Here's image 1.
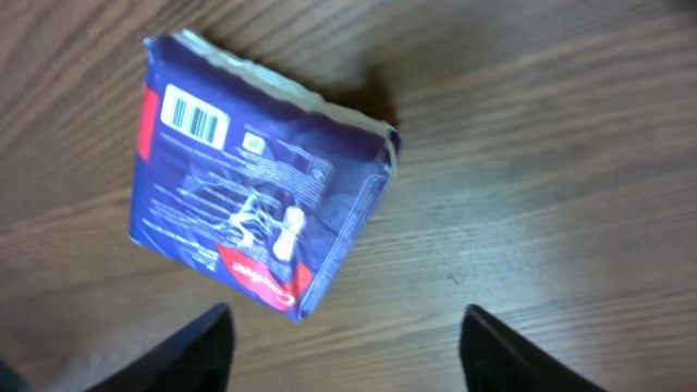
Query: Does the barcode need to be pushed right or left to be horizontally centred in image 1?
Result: right
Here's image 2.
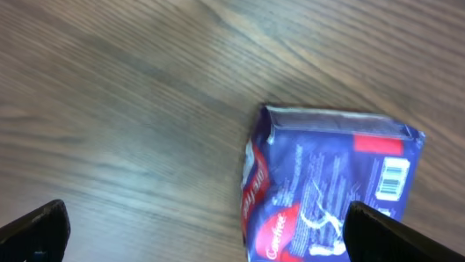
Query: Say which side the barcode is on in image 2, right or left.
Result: right
